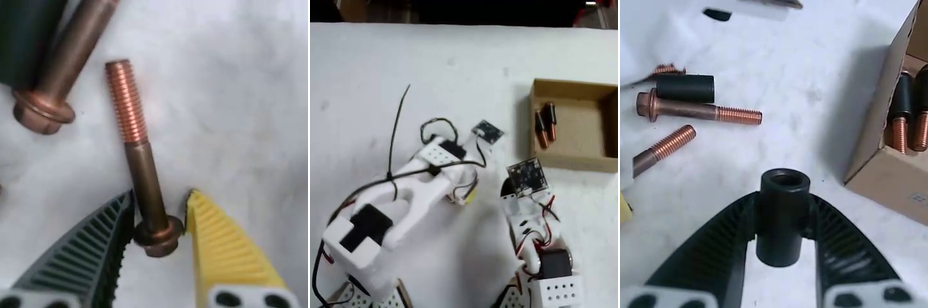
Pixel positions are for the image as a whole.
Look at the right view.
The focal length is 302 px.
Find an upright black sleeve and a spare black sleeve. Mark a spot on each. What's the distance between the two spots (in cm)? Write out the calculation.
Upright black sleeve: pixel (782, 211), depth ≈ 11.8 cm
Spare black sleeve: pixel (684, 88), depth ≈ 18.4 cm
Difference across the image ≈ 9.0 cm
Depth difference = 18.4 - 11.8 = 6.6 cm
Total distance = √(difference across the image² + depth difference²) = √(9.0² + 6.6²) = 11.2 cm
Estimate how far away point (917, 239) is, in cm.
18.4
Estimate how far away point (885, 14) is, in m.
0.292
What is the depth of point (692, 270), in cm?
8.6
